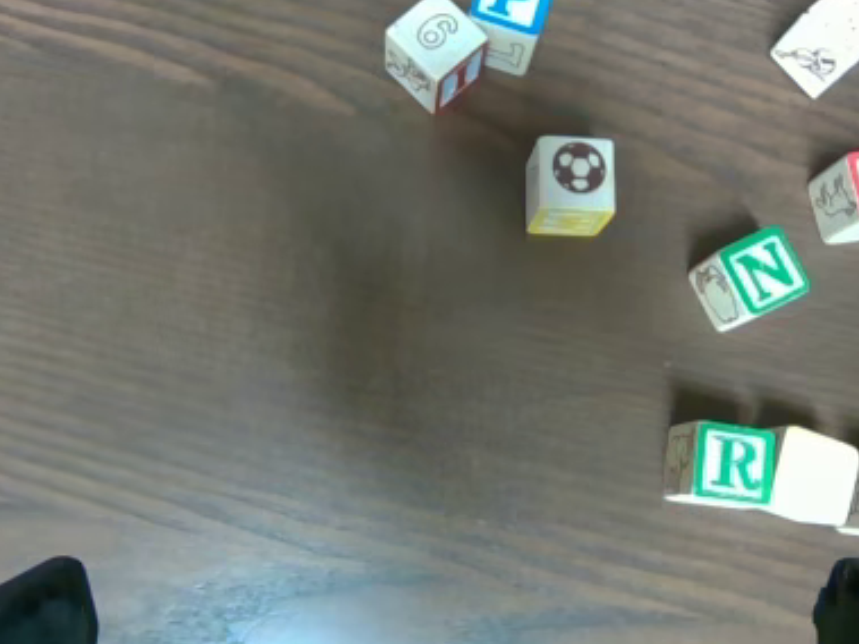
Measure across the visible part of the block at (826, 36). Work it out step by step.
Actual size ≈ 3.1 cm
Opposite edges: (804, 14), (855, 65)
Apparent size = √((855 - 804)² + (65 - 14)²) = 72 px
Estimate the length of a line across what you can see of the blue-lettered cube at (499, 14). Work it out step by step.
Actual size ≈ 3.0 cm
Opposite edges: (471, 6), (543, 26)
Apparent size = √((543 - 471)² + (26 - 6)²) = 75 px
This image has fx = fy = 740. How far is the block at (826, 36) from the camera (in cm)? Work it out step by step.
Depth = focal length · actual size / apparent size = 740 · 3.1 / 72 = 31.9 cm
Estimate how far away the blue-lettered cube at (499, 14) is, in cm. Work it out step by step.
Depth = focal length · actual size / apparent size = 740 · 3.0 / 75 = 29.6 cm
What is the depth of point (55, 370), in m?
0.284
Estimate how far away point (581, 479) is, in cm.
29.3
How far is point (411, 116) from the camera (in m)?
0.316
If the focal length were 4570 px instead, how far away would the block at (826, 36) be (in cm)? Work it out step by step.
Depth = focal length · actual size / apparent size = 4570 · 3.1 / 72 = 196.8 cm
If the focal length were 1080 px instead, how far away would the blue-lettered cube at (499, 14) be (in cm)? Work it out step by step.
Depth = focal length · actual size / apparent size = 1080 · 3.0 / 75 = 43.2 cm
